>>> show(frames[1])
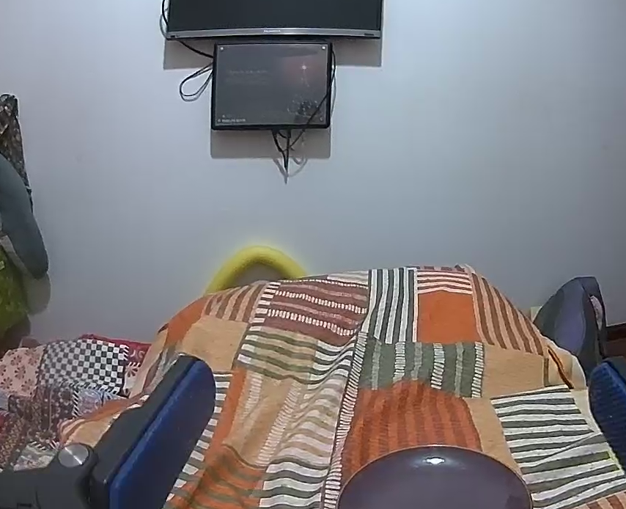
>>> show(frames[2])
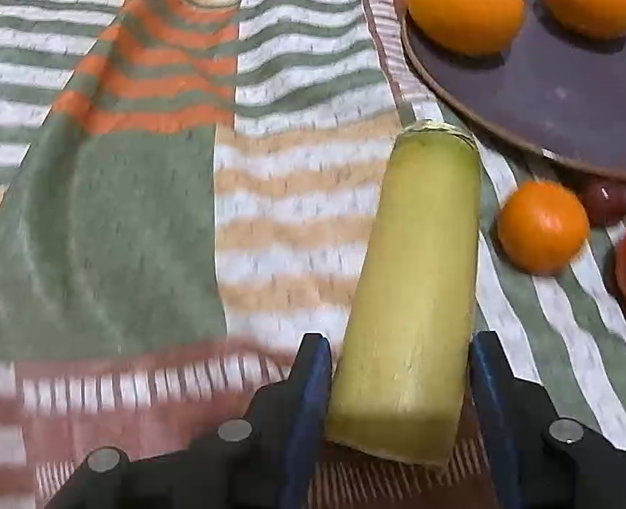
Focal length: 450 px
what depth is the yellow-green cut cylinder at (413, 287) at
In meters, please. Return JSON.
{"answer_m": 0.12}
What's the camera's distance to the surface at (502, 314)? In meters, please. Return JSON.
{"answer_m": 0.14}
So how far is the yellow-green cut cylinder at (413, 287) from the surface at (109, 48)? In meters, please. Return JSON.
{"answer_m": 0.18}
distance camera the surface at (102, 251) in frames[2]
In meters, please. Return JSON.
{"answer_m": 0.15}
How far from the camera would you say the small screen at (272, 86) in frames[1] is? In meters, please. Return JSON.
{"answer_m": 1.37}
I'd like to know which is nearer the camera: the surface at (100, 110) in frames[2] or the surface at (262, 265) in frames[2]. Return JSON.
{"answer": "surface at (262, 265) in frames[2]"}
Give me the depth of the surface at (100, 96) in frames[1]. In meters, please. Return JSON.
{"answer_m": 1.41}
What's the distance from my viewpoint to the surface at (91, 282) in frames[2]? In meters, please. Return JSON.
{"answer_m": 0.15}
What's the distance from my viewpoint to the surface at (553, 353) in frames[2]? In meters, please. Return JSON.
{"answer_m": 0.13}
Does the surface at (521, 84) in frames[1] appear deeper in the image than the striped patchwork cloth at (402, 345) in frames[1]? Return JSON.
{"answer": true}
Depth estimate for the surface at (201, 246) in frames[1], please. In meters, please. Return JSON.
{"answer_m": 1.57}
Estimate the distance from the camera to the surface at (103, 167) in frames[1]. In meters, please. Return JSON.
{"answer_m": 1.48}
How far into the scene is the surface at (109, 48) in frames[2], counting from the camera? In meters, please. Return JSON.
{"answer_m": 0.19}
